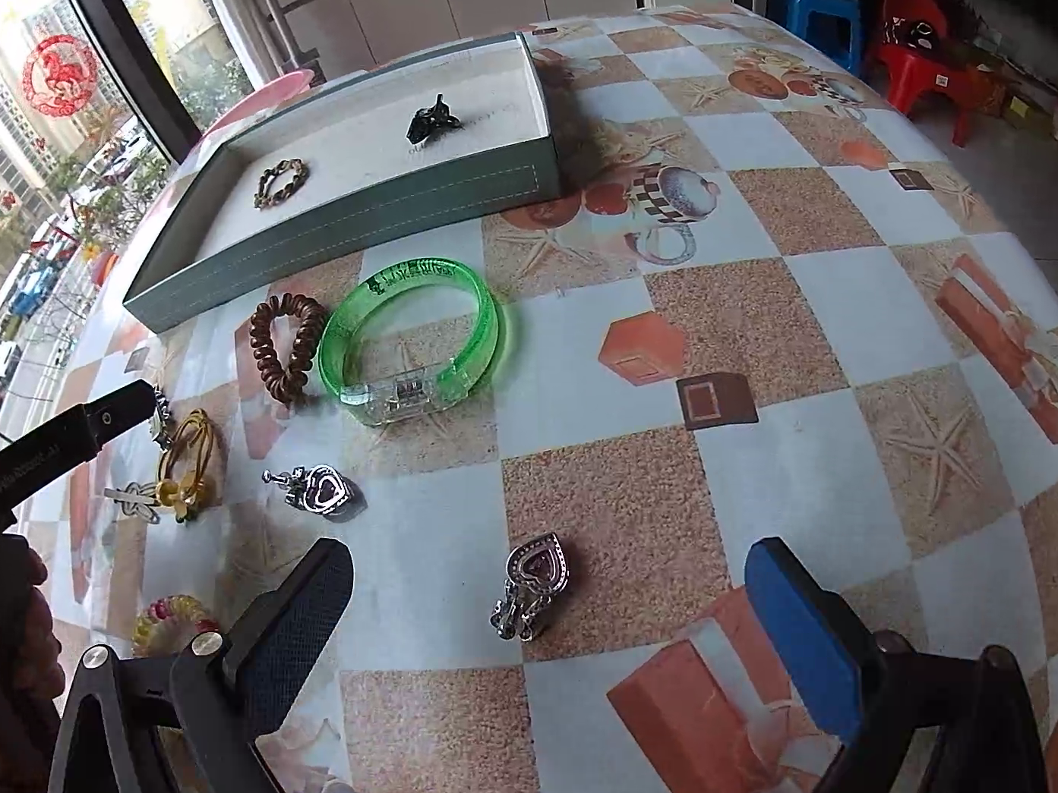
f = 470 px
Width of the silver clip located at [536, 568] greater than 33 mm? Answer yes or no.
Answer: No
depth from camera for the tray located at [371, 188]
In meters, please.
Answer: 0.187 m
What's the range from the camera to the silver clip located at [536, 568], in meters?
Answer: 0.131 m
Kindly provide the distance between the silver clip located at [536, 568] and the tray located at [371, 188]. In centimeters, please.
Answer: 17.6 cm
